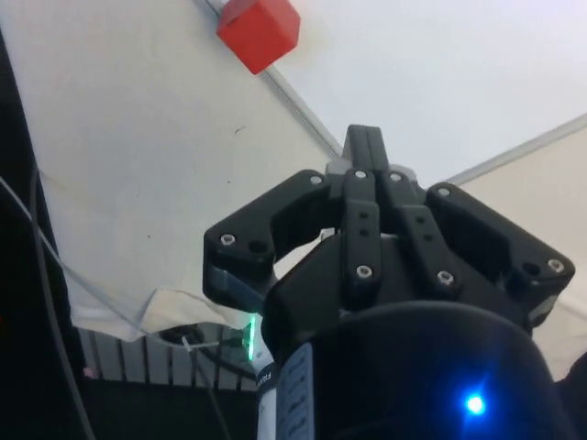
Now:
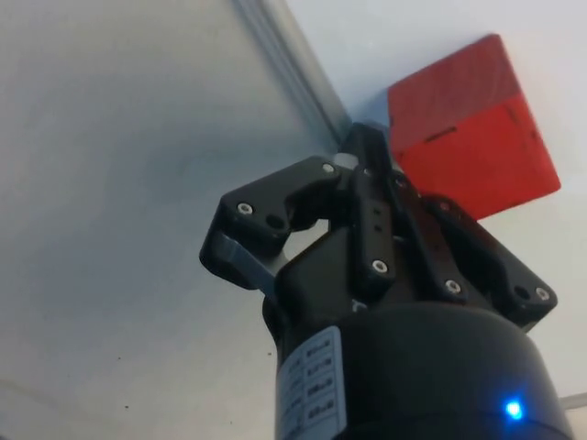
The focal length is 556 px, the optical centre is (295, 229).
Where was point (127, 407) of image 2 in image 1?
[150, 237]
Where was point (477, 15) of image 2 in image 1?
out of view
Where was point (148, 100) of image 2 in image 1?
[126, 15]
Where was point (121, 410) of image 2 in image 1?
[146, 240]
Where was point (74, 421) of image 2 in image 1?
[118, 252]
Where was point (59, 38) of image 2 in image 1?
out of view
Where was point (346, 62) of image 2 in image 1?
out of view
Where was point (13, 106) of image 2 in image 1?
[58, 28]
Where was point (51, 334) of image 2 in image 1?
[96, 181]
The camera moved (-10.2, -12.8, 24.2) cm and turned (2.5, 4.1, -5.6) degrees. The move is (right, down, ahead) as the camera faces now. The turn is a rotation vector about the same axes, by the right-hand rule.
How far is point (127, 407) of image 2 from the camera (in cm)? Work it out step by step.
In image 1: (150, 237)
Lens distortion: small
Corrected for the turn = (150, 237) rotated by (-2.5, -4.1, 5.6) degrees = (105, 245)
Shift in y = 245 - 407 = -162 px
Pixels from centre = 245 - 229 = 16 px
Depth = (focal length × move down - pixels from centre × move ahead) / shift = (556 × (-12.8) - 16 × 24.2) / (-162) = (-7116.8 - 387.2) / (-162) = -7504 / (-162) = 46.3 cm
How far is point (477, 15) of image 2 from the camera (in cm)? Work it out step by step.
In image 1: out of view, so can't triangulate
Depth ≈ 23.1 cm
